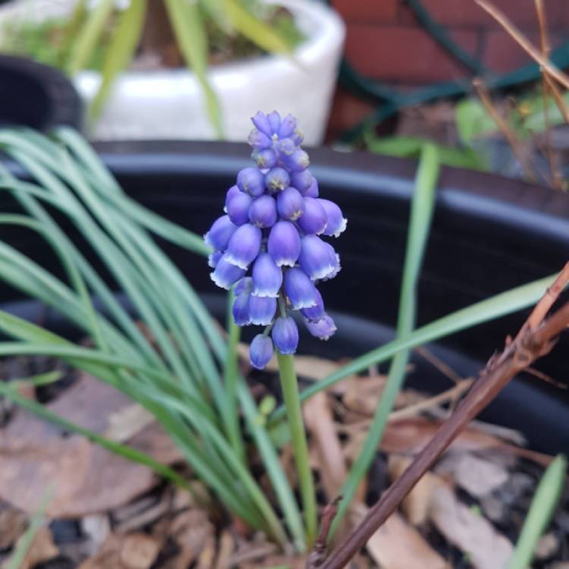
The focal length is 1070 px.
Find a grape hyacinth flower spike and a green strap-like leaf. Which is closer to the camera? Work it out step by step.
Grape hyacinth flower spike: pixel (275, 241), depth ≈ 19.7 cm
Green strap-like leaf: pixel (403, 320), depth ≈ 25.7 cm
Compare the depths: 19.7 < 25.7
Closer to the camera: grape hyacinth flower spike
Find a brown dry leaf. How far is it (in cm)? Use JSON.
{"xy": [325, 443], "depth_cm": 29.1}
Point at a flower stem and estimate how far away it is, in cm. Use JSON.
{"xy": [298, 442], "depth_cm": 23.0}
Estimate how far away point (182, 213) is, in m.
0.298
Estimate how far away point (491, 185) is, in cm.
27.0
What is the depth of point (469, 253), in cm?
27.3
